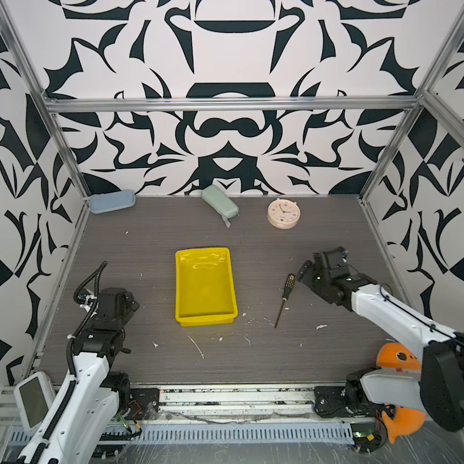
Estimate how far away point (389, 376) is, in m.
0.596
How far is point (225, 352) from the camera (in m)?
0.850
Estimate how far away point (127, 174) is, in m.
1.197
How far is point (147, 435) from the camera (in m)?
0.713
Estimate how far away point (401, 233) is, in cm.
103.5
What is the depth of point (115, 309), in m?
0.650
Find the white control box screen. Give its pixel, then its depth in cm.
(26, 392), 73.6 cm
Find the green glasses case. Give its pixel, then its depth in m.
(227, 210), 1.154 m
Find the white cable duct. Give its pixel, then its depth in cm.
(115, 433), 74.1 cm
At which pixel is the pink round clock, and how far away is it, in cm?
(282, 214), 114.3 cm
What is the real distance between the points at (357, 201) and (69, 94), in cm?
115.8
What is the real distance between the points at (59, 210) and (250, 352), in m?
0.825
